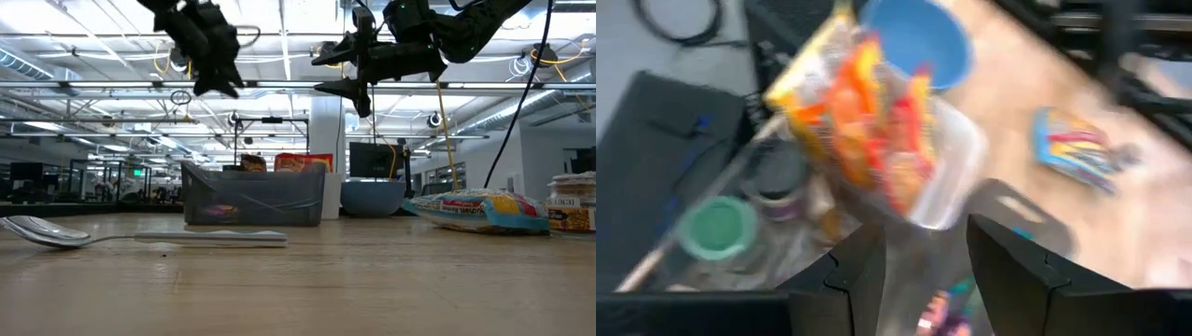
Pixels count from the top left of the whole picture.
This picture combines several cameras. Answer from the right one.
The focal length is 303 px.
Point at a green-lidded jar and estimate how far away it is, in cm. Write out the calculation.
Position in the image: (717, 226)
Opposite edges: (712, 263), (736, 199)
Size in pixels = sqrt((736 - 712)^2 + (263 - 199)^2) = 68 px
Actual size: about 4.4 cm
Depth = focal length * actual size / size in pixels = 303 * 4.4 / 68 = 19.6 cm
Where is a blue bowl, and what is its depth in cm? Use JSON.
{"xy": [921, 37], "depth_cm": 43.3}
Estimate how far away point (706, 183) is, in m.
0.63
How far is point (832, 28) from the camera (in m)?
0.27
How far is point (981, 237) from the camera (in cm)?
8.9
